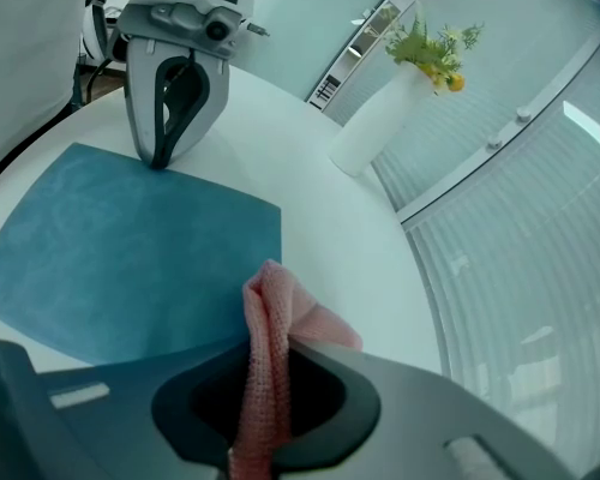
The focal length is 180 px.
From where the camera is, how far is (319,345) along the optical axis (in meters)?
0.089

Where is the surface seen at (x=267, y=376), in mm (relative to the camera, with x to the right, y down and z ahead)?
(-15, 73, 81)

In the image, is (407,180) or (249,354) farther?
(407,180)

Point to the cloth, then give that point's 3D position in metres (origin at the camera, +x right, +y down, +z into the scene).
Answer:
(270,341), at (-0.015, 0.057, 0.092)

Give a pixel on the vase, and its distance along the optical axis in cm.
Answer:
(393, 99), 26.1 cm

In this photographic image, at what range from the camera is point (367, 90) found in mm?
757

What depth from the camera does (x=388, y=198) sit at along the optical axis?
452 mm

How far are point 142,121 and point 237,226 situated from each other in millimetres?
109

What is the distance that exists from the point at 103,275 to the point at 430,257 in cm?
48.3

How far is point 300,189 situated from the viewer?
0.760 ft

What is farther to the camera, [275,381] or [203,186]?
[203,186]

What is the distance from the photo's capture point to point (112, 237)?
76 millimetres

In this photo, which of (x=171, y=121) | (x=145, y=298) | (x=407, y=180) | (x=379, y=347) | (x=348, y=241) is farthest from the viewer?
(x=407, y=180)

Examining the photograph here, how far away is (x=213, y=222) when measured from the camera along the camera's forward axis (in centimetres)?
12.6

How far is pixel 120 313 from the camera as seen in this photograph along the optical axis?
0.204ft

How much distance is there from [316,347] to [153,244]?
11.4 cm

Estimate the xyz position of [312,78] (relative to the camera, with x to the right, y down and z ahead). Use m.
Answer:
(0.184, -1.640, 1.510)

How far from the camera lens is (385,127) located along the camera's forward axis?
295 millimetres

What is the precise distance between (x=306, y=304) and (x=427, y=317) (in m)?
0.274

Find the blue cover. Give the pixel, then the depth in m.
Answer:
(124, 249), 0.078 m
